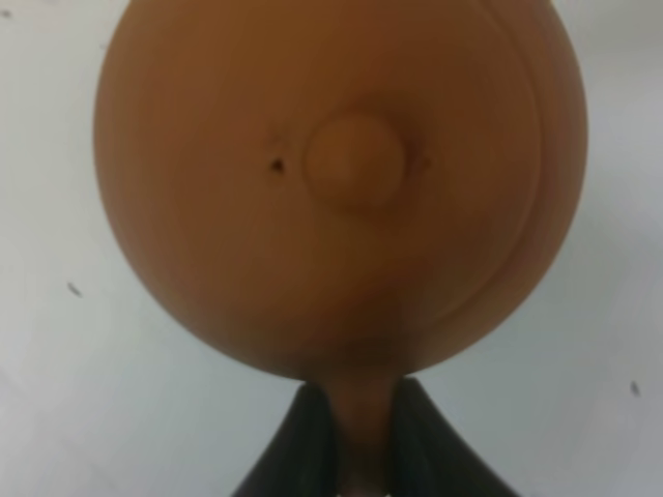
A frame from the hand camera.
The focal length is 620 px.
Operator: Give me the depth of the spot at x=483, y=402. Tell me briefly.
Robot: Roughly 23 centimeters.
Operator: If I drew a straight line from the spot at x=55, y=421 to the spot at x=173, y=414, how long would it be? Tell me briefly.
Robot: About 4 centimeters apart.
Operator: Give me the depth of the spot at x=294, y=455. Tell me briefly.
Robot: The camera is 9 centimeters from the spot at x=294, y=455.
